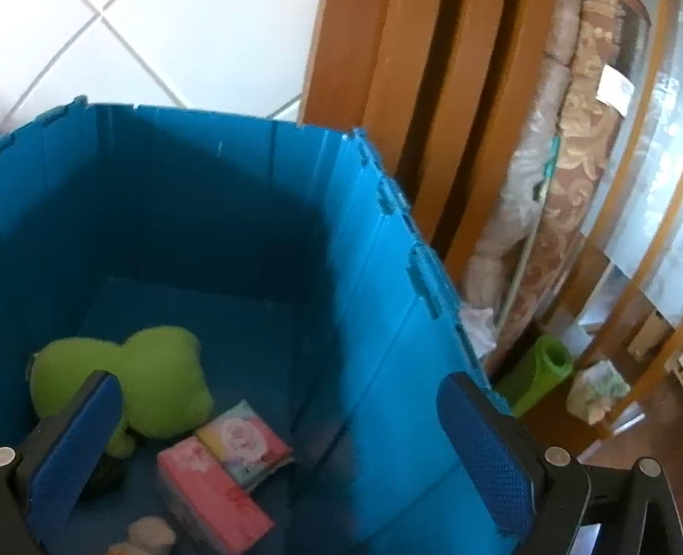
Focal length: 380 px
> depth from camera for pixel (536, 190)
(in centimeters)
81.8
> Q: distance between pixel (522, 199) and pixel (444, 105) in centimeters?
30.1
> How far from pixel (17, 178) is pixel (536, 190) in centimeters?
96.9
